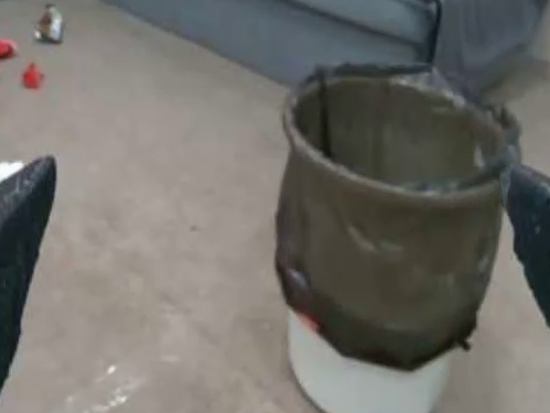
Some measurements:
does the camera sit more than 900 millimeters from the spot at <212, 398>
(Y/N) N
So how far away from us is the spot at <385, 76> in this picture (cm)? approximately 70.0 centimeters
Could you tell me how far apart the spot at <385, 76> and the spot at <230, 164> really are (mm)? approximately 443 millimeters
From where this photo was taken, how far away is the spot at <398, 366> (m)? approximately 0.573 meters
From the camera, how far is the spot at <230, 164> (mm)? approximately 1074 millimeters
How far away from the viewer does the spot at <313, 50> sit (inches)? approximately 51.2 inches
